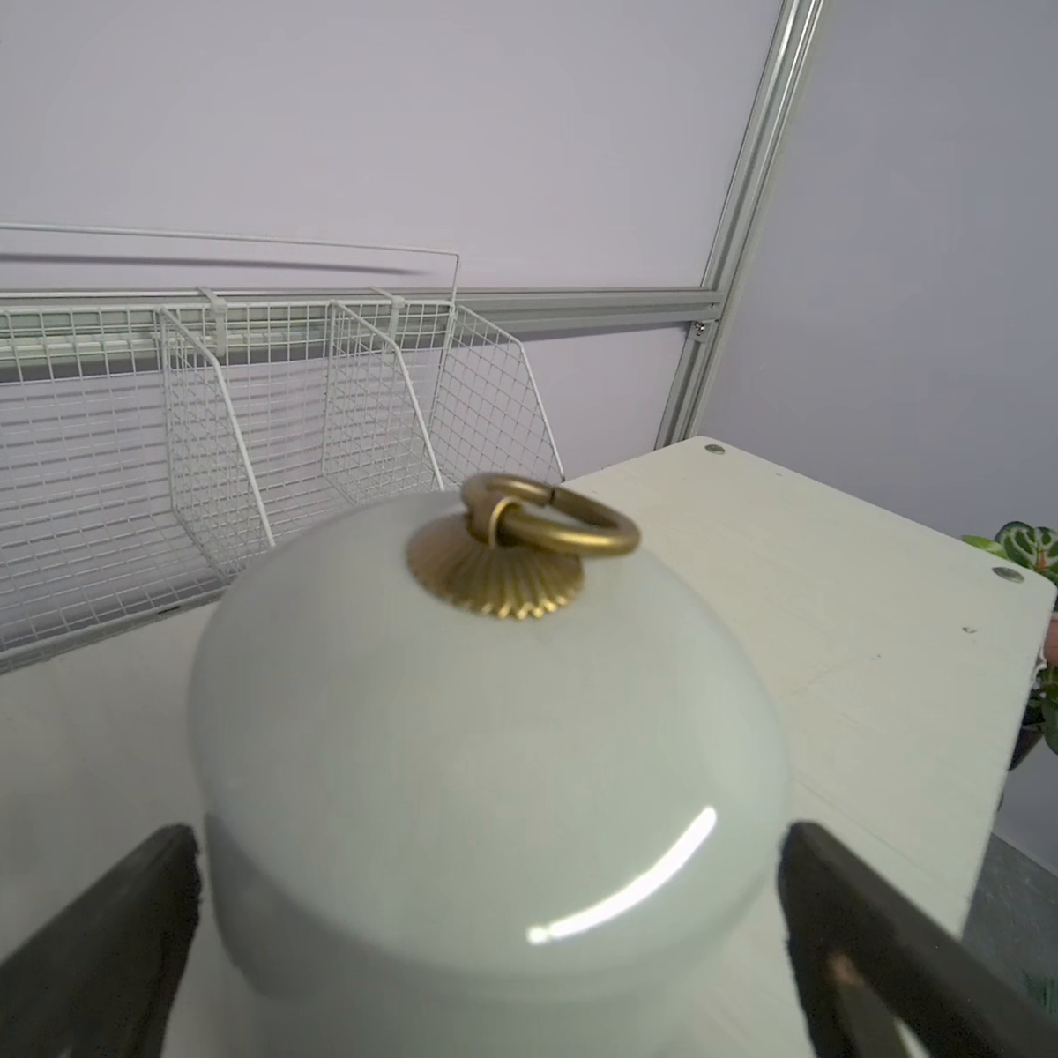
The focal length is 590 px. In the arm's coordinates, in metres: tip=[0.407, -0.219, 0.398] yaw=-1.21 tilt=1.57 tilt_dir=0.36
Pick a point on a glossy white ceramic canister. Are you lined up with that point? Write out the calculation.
Glossy white ceramic canister: pixel (474, 725)
Spot straight below the gripper: (476, 857)
Error right in the image ~ -0.006 m
Error up in the image ~ -0.019 m (measured in the arm's xy plane; from this camera angle, the point appears above the landing spot)
Image right, in the arm's axes = (cos(yaw), sin(yaw)) = (cos(-1.21), sin(-1.21)) = (0.353, -0.936)
Image up, in the arm's axes = (-sin(yaw), cos(yaw)) = (0.936, 0.353)
Move = error right * image right + error up * image up = -0.006 * (0.353, -0.936) + (-0.019) * (0.936, 0.353) = (-0.020, -0.001) m
Target = tip + move = (0.407, -0.219) + (-0.020, -0.001) = (0.387, -0.220) m
Distance to move = sqrt((-0.020)**2 + (-0.001)**2) = 0.02002 m
Lined up (within 0.02 m)? 0.02002 >= 0.02, so no
